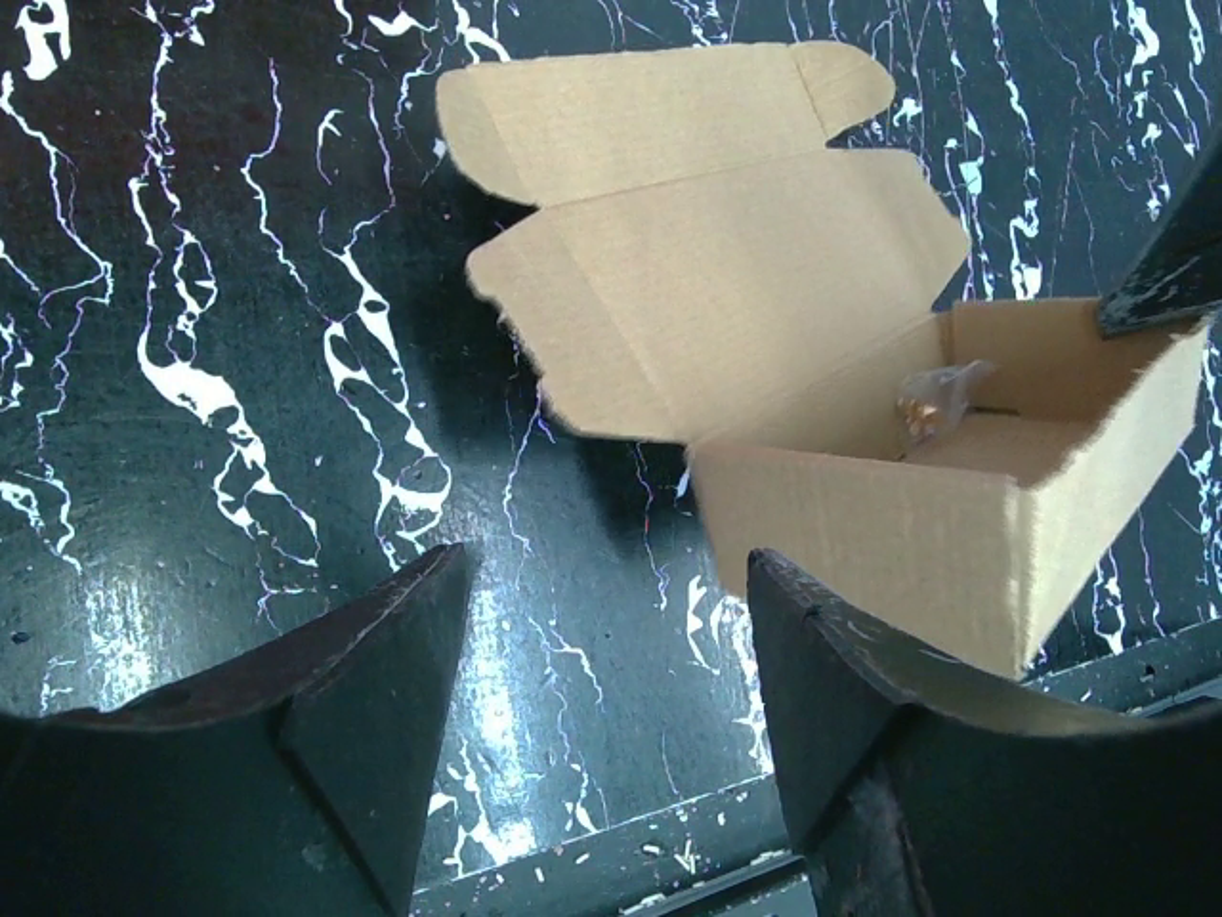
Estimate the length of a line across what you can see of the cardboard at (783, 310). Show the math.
Actual span: about 25.1 cm
Edge pixels: (480, 65), (1094, 562)
Span in the image = sqrt((1094 - 480)^2 + (562 - 65)^2) = 790 px
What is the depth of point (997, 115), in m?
0.39
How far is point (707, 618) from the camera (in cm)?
29.7
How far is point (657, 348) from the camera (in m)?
0.25
